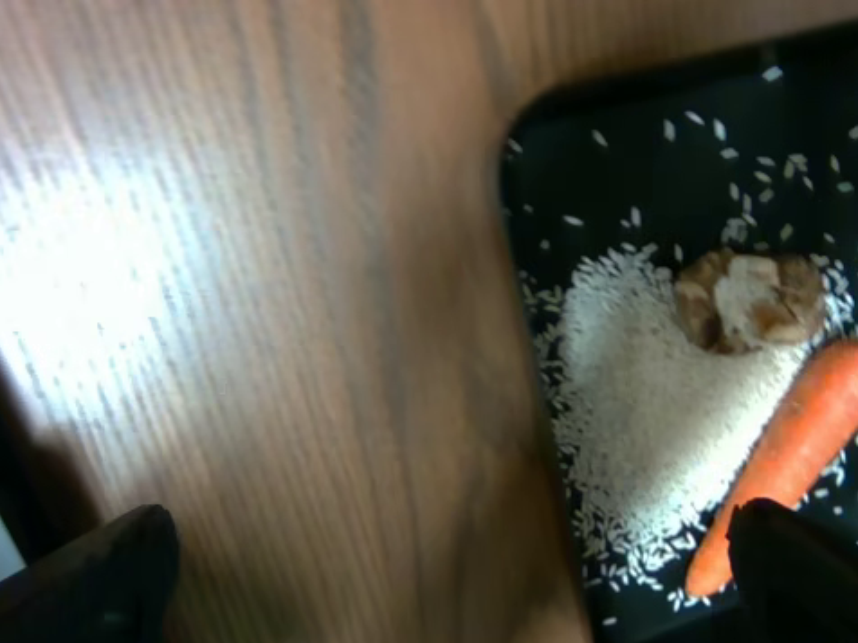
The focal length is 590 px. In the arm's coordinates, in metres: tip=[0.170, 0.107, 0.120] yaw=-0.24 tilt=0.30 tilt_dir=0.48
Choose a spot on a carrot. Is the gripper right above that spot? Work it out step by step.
Carrot: pixel (830, 402)
Where the gripper would land: (372, 326)
Error right in the image ≈ 0.186 m
Error up in the image ≈ -0.035 m
Image right, in the arm's axes = (cos(yaw), sin(yaw)) = (cos(-0.24), sin(-0.24)) = (0.971, -0.238)
Image up, in the arm's axes = (-sin(yaw), cos(yaw)) = (0.238, 0.971)
Move = error right × image right + error up × image up = 0.186 × (0.971, -0.238) + (-0.035) × (0.238, 0.971) = (0.172, -0.078) m
New position = tip + move = (0.170, 0.107) + (0.172, -0.078) = (0.342, 0.029) m
Distance to move = √(0.172² + (-0.078)²) = 0.189 m
Lined up (within 0.02 m)? 0.189 ≥ 0.02, so no
